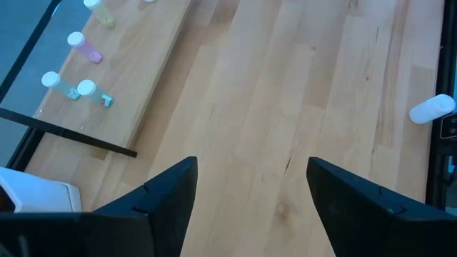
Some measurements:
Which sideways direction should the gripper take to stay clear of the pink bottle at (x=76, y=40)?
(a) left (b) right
b
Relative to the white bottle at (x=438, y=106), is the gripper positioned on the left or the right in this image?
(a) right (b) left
b
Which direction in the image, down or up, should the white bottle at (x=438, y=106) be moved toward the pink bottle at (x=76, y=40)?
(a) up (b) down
a
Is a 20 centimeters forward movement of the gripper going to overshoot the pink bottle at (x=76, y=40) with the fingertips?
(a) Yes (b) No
b
